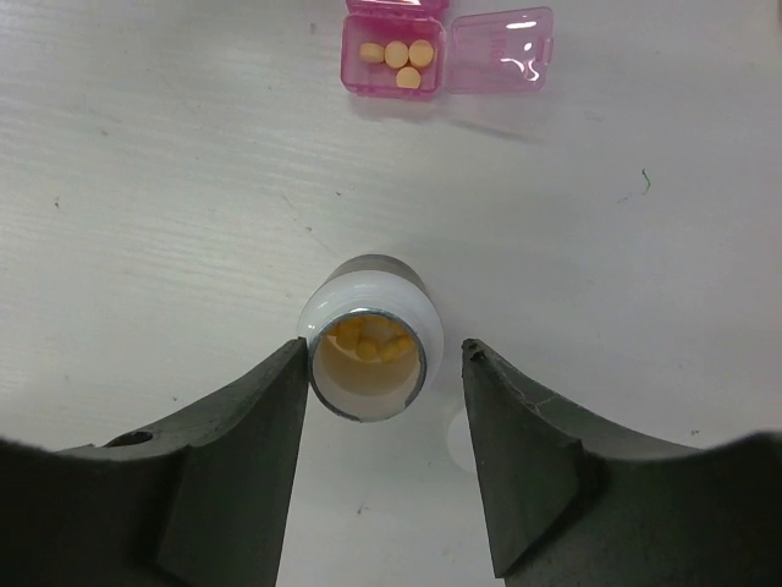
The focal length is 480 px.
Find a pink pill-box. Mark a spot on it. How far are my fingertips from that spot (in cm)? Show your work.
Where the fingertips would meet: pixel (385, 349), depth ≈ 14.9 cm
Pink pill-box: pixel (490, 54), depth ≈ 17.2 cm
Ahead = object depth - fingertip depth = 17.2 - 14.9 = 2.3 cm
Right of the fingertips ≈ 3.8 cm
Down from the fingertips ≈ -10.4 cm
Total distance = sqrt(ahead^2 + right^2 + down^2) = sqrt(2.3^2 + 3.8^2 + (-10.4)^2) = 11.3 cm
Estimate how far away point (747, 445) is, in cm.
3.7
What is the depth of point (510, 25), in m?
0.167
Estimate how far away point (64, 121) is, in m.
0.208
